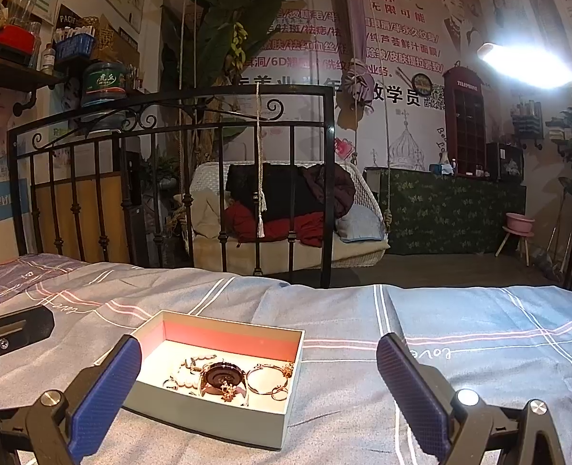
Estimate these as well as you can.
[request] What's the distance to the surface at x=413, y=450 from the camera position? No need to be exact.
[reply] 196 millimetres
[request] How far apart are the surface at x=395, y=196 and the surface at x=80, y=269 in real space, point to point? No need to be exact.
[reply] 2287 millimetres
[request] How far does the surface at x=413, y=450 sit from the surface at x=161, y=349? No need to be exact.
[reply] 334 millimetres
[request] What's the camera depth reading for the surface at x=415, y=139? No need to be exact.
[reply] 2670 millimetres
[request] If you measured from the camera, would the surface at x=80, y=269 or the surface at x=395, y=196 be closer?
[reply] the surface at x=80, y=269
[request] Which is the more faraway one, the surface at x=329, y=295 or the surface at x=399, y=255?
[reply] the surface at x=399, y=255
[request] Distance of the surface at x=161, y=349 from camera < 200 millimetres?
[reply] no
